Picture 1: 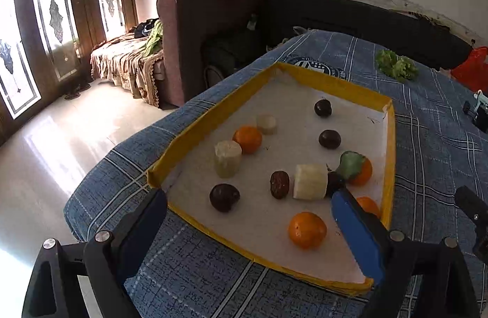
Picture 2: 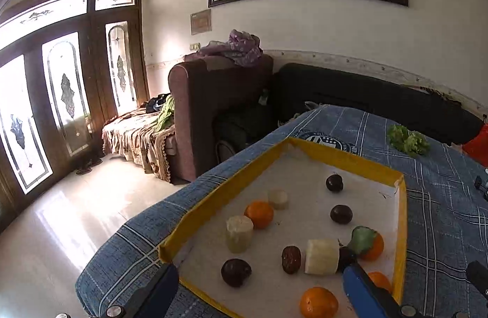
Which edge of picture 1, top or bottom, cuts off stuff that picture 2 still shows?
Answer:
Top.
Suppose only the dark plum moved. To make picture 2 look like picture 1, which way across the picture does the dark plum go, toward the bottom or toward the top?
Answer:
Toward the top.
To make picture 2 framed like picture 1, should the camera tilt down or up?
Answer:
Down.
